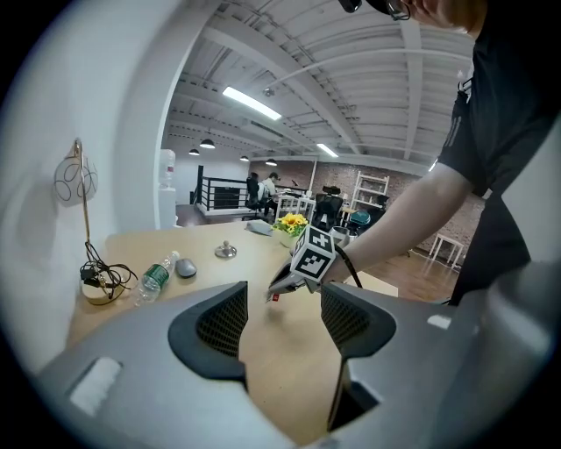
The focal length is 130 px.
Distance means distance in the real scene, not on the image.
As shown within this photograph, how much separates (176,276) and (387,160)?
18.322 ft

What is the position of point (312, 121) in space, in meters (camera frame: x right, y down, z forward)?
(0.850, -2.861, 3.195)

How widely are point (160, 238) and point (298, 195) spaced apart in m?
3.78

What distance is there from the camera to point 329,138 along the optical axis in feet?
13.69

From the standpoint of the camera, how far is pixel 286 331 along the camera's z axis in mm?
269

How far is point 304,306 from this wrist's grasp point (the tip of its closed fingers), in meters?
0.32

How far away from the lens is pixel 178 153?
4.43 meters

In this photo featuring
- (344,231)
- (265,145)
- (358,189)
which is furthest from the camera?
(265,145)

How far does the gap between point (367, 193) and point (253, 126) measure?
14.774 ft

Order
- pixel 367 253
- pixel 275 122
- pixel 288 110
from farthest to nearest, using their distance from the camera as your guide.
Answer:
pixel 275 122, pixel 288 110, pixel 367 253

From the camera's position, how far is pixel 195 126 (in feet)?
13.17

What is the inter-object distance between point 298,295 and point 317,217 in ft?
7.75

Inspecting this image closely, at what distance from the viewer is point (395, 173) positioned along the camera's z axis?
369.0 cm

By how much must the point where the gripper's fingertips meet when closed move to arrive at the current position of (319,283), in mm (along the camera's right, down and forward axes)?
(72, 80, 155)

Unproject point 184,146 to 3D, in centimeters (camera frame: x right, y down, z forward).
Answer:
(-425.7, -330.4, 451.8)

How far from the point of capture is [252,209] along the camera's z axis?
9.921 feet

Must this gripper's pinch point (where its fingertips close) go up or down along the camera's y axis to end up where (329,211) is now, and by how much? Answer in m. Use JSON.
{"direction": "up", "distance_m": 0.253}

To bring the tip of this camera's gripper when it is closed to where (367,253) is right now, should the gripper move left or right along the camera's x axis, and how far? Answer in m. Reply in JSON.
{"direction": "right", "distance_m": 0.154}

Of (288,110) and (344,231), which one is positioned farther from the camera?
(288,110)

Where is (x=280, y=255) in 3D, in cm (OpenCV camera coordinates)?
(-0.8, 16.0, 61.7)

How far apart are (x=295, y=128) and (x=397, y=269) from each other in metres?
4.87

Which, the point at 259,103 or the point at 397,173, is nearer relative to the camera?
the point at 259,103

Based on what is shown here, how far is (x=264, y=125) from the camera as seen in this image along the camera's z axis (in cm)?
353.6

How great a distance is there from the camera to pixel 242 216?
3.71m

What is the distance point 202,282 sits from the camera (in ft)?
1.18

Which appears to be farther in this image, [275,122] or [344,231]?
[275,122]

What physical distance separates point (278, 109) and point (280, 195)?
2.31 m
